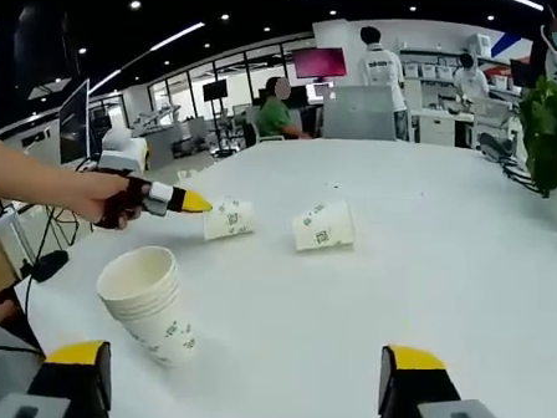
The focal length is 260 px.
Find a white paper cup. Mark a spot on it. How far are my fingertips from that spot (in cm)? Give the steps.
Where the fingertips would meet: at (265, 327), depth ≈ 12.8 cm
White paper cup: at (323, 225), depth ≈ 33.5 cm
Forward = object depth - fingertip depth = 33.5 - 12.8 = 20.7 cm
Right of the fingertips ≈ 9.4 cm
Down from the fingertips ≈ -4.9 cm
Total distance = √(forward² + right² + down²) = √(20.7² + 9.4² + (-4.9)²) = 23.3 cm
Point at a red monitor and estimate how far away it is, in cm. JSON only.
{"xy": [312, 62], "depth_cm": 255.1}
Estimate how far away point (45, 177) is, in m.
0.272
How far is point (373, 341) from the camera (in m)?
0.210
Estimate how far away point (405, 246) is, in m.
0.327
